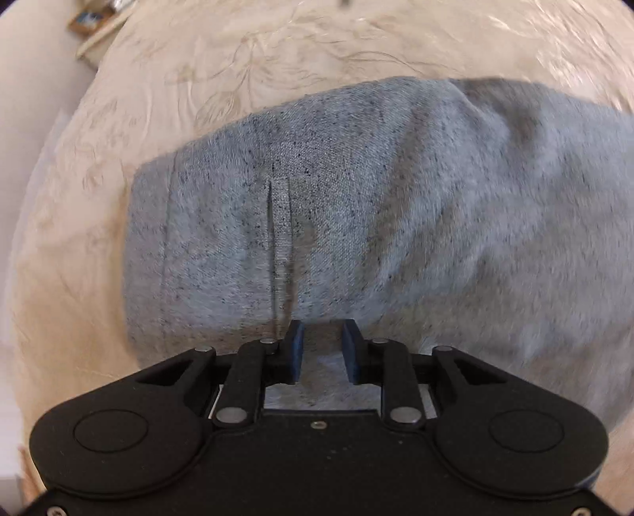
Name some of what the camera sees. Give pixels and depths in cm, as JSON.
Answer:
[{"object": "cream bedspread", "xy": [246, 59], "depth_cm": 23.5}, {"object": "grey speckled pants", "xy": [396, 222], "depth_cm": 13.6}]

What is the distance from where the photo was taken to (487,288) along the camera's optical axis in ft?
0.441

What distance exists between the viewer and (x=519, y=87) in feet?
0.448

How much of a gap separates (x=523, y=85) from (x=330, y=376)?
221 mm

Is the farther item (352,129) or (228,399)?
(352,129)

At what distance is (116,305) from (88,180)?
6.46 inches

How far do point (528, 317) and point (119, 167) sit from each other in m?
0.359

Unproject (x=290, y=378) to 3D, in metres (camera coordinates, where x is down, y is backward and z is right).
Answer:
(0.041, -0.093, -0.011)

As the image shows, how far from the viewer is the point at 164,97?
0.247 m

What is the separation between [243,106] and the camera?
215mm

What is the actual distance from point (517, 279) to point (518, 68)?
0.207m

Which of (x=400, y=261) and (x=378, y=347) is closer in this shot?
(x=378, y=347)

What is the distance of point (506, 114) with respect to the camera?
143 millimetres

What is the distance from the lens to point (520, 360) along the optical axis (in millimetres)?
133

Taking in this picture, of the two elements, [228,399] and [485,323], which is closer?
[228,399]

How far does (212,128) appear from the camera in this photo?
0.213 metres

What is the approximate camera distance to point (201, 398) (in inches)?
2.96

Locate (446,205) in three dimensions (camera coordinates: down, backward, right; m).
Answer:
(-0.028, -0.136, 0.063)
